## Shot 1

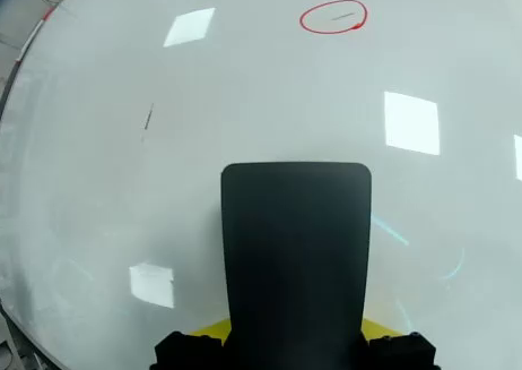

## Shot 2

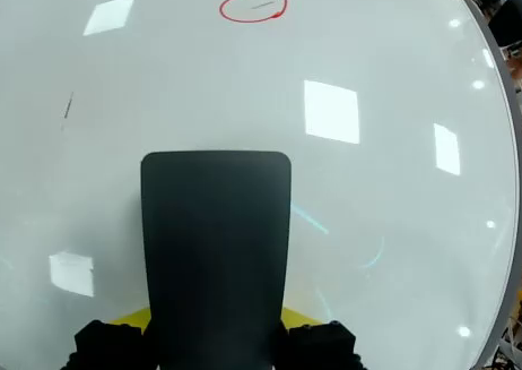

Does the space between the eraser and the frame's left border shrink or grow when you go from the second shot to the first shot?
grow

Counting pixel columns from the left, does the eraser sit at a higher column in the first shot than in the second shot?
yes

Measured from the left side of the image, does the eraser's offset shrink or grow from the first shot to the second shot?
shrink

